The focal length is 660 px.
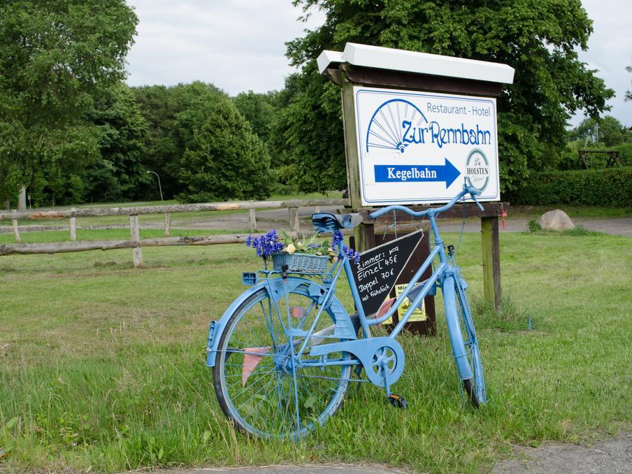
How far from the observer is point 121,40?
39.6m

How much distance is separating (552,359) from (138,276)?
8773 millimetres

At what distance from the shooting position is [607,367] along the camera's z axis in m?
5.26

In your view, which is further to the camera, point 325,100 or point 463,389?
point 325,100

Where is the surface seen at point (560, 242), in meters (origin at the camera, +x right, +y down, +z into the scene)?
(6.31, 0.14, 17.14)

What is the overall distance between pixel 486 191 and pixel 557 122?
2551cm

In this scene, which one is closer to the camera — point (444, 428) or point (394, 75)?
point (444, 428)

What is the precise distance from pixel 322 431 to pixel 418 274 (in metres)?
1.24

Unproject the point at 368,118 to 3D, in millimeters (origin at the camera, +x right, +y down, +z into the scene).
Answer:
(479, -1090, 6060)

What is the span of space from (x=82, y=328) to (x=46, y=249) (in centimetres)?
659

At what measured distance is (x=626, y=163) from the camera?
1588 inches

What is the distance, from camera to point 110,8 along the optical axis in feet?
129

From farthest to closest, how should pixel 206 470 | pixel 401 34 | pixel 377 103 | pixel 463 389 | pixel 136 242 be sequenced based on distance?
pixel 401 34
pixel 136 242
pixel 377 103
pixel 463 389
pixel 206 470

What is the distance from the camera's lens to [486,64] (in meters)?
7.01

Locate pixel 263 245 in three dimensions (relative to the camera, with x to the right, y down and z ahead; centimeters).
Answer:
(-30, 5, 377)

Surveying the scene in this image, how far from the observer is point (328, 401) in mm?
4085

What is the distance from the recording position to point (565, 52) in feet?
101

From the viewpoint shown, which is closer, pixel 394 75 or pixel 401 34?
pixel 394 75

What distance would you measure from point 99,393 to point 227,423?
1.20m

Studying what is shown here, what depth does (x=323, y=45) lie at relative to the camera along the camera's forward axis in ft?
104

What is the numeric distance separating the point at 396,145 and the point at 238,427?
3471mm

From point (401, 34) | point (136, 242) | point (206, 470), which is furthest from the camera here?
point (401, 34)

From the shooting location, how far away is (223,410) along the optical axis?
142 inches
